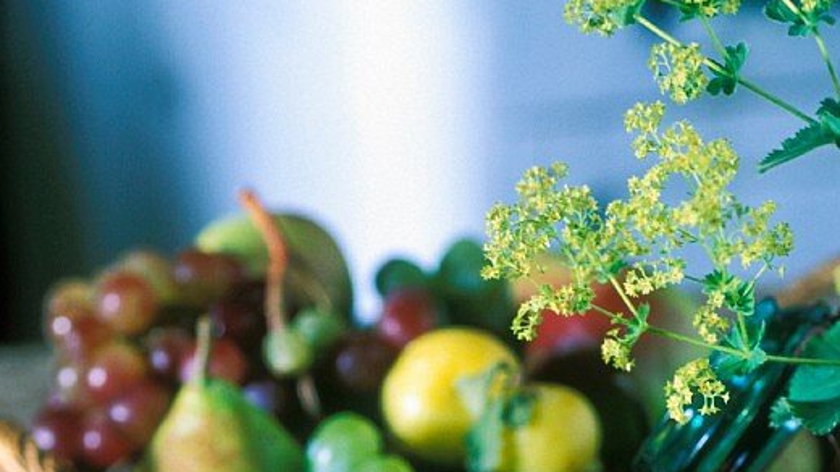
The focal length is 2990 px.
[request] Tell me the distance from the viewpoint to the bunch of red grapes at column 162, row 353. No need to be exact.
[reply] 1.4 m.
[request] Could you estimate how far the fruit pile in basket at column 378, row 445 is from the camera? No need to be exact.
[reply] 1.3 m.
